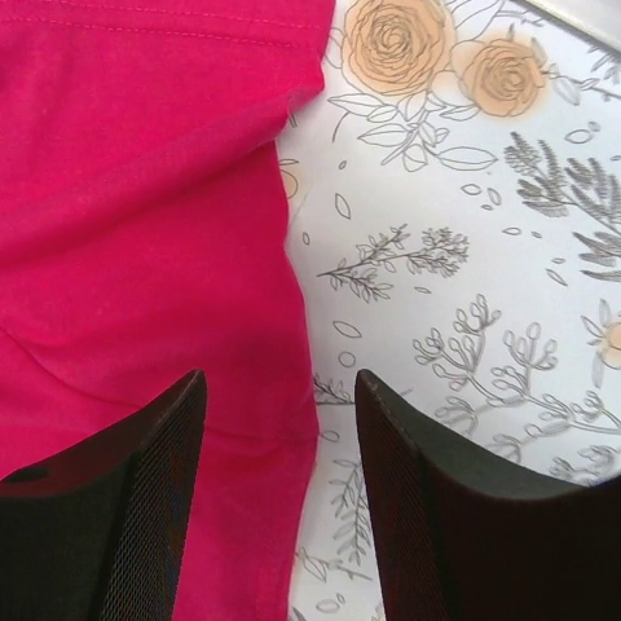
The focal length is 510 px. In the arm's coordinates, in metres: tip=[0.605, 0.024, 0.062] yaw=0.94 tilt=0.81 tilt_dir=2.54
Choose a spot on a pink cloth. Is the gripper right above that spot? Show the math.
Pink cloth: at (78, 210)
Going straight down, the gripper lands at: (283, 360)
Offset right in the picture ≈ -0.075 m
Offset up in the picture ≈ 0.055 m
Picture right, in the arm's axes = (cos(yaw), sin(yaw)) = (cos(0.94), sin(0.94)) = (0.590, 0.808)
Picture up, in the arm's axes = (-sin(yaw), cos(yaw)) = (-0.808, 0.590)
Move = offset right · picture right + offset up · picture up = -0.075 · (0.590, 0.808) + 0.055 · (-0.808, 0.590) = (-0.089, -0.028) m
Target = tip + move = (0.605, 0.024) + (-0.089, -0.028) = (0.516, -0.004) m
Distance to move = √((-0.089)² + (-0.028)²) = 0.093 m
Lined up (within 0.02 m)? 0.093 ≥ 0.02, so no
